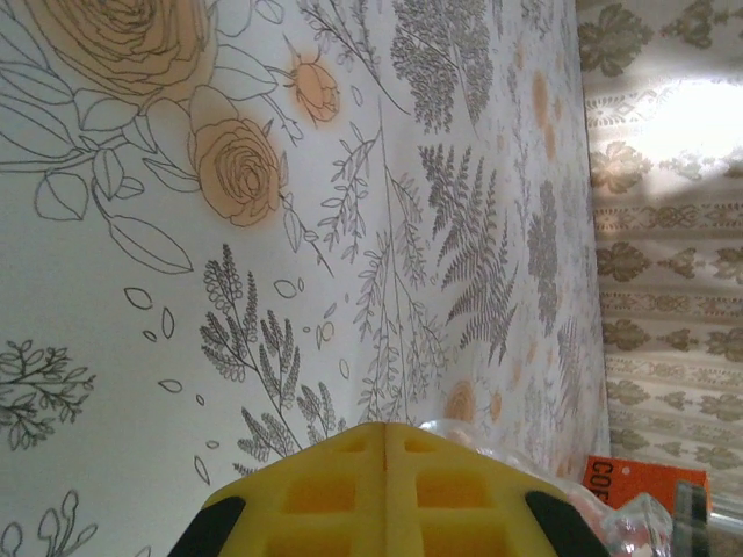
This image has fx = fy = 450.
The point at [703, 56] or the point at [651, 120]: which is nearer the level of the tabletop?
point at [651, 120]

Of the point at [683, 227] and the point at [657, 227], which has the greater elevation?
point at [683, 227]

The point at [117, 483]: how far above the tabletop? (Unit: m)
0.00

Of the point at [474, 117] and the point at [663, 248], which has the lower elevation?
point at [474, 117]

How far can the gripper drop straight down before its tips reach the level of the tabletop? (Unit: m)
0.04

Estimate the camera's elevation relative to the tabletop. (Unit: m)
0.09

